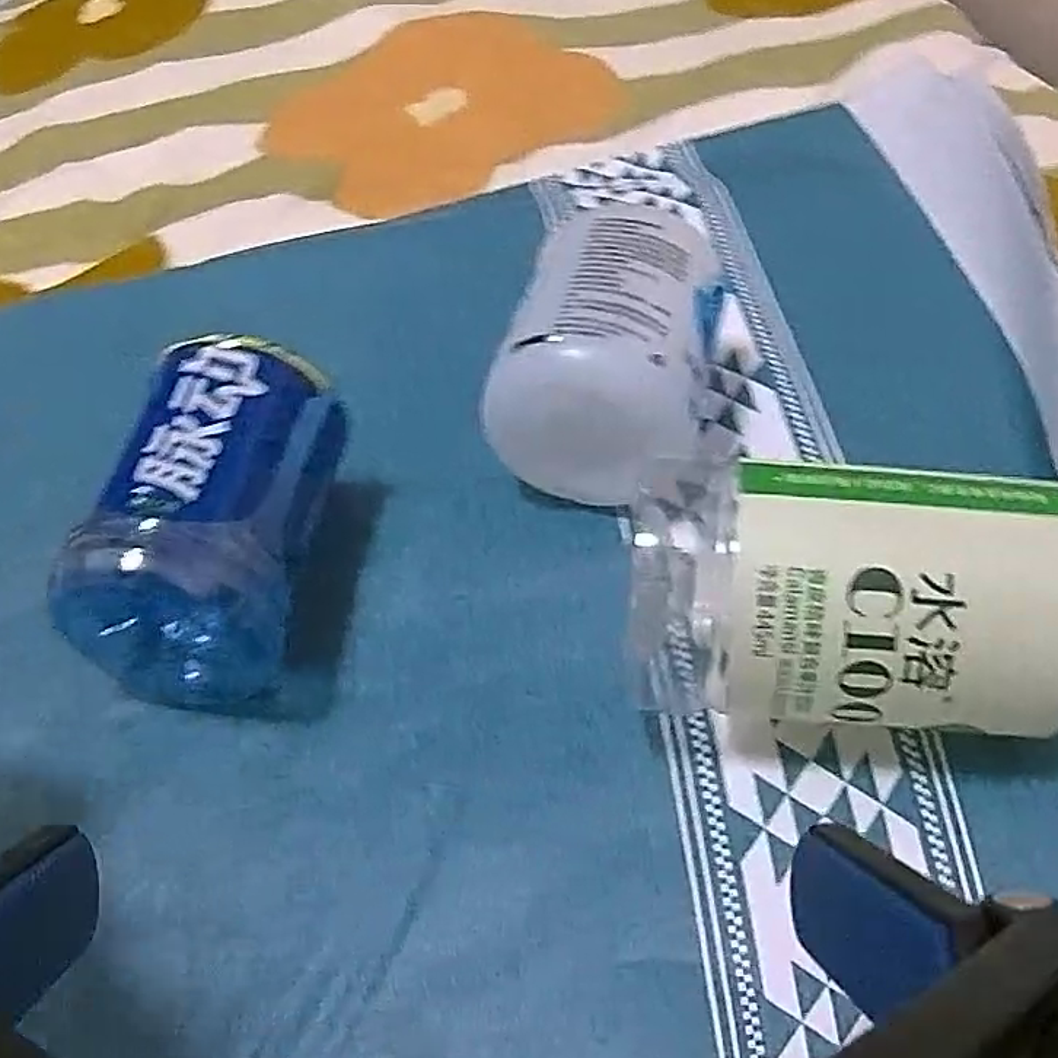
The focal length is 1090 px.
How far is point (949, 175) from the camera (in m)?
0.360
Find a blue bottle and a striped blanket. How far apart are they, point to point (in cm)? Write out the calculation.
Blue bottle: at (172, 586), depth ≈ 25.8 cm
Striped blanket: at (407, 47), depth ≈ 86.2 cm
Gap across the image ≈ 46.3 cm
Depth gap = 86.2 − 25.8 = 60.4 cm
Straight-line distance = √(gap across the image² + depth gap²) = √(46.3² + 60.4²) = 76.1 cm
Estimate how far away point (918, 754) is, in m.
0.255
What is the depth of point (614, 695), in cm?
28.2
